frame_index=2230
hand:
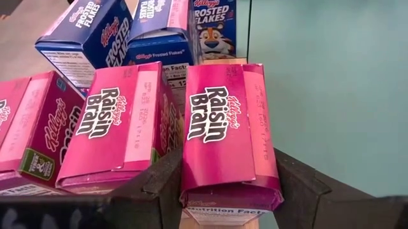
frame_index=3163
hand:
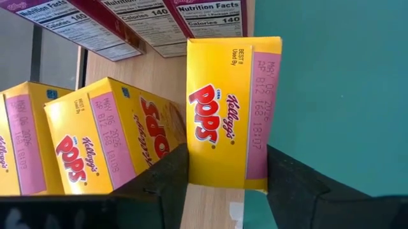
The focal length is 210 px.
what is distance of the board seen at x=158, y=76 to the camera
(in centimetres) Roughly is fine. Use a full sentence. In camera coordinates, the board seen at x=158, y=76 has a depth of 23 cm.
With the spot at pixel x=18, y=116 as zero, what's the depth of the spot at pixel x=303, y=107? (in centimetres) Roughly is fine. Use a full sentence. Behind the spot at pixel x=18, y=116, at a greater camera distance, sits the spot at pixel x=303, y=107, by 13 cm.
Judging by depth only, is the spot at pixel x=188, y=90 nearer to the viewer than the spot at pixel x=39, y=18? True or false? true
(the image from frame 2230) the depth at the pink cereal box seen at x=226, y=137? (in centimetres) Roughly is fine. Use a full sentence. The distance from the camera to the pink cereal box seen at x=226, y=137 comes out to 8 cm.
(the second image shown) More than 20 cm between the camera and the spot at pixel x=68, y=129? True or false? false
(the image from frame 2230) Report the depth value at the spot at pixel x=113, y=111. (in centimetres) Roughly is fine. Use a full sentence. The distance from the camera to the spot at pixel x=113, y=111 comes out to 10 cm.
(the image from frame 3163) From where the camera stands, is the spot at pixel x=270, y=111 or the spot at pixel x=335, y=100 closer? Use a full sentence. Of the spot at pixel x=270, y=111 and the spot at pixel x=335, y=100, the lower depth value goes to the spot at pixel x=270, y=111.
